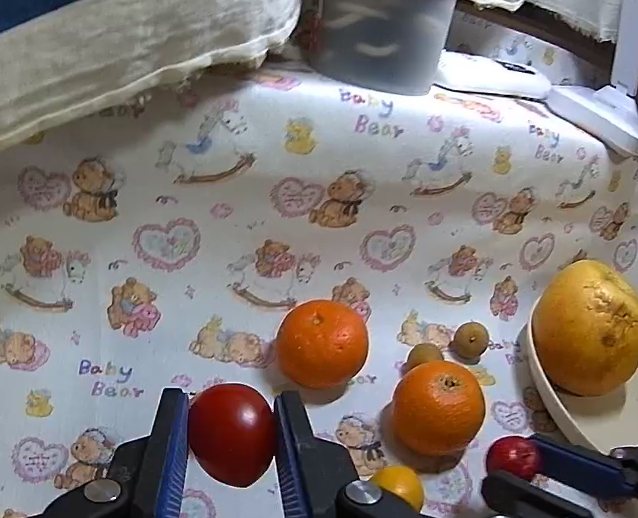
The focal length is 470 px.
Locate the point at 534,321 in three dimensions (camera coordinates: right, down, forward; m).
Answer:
(0.147, 0.039, 0.290)

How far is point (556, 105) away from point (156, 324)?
0.328 metres

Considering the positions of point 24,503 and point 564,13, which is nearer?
point 24,503

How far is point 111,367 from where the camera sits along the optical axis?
0.760ft

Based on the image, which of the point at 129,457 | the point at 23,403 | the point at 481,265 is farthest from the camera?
the point at 481,265

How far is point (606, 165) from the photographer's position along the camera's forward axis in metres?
0.304

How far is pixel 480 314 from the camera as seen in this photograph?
0.330 meters

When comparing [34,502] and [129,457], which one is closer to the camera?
[129,457]

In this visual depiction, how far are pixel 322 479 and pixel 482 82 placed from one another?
0.957 feet

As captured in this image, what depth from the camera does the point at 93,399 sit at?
211 millimetres

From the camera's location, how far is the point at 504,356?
0.306 meters

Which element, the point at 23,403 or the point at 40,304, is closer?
the point at 23,403

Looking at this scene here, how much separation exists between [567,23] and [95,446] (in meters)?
0.511

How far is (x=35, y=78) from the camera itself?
138mm

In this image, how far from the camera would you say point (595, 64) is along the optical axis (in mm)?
391

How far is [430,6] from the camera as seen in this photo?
0.223 metres

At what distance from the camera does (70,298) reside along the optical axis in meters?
0.233

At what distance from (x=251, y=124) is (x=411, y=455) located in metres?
0.185

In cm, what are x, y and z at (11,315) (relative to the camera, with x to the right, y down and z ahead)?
(-17.3, 3.1, 22.1)

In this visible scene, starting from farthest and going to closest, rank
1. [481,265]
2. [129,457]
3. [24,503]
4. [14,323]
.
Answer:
[481,265], [14,323], [24,503], [129,457]

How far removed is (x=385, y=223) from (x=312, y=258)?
4.8 centimetres

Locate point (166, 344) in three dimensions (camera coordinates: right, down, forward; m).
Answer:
(-0.086, 0.049, 0.251)

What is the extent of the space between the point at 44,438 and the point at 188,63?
0.185 metres
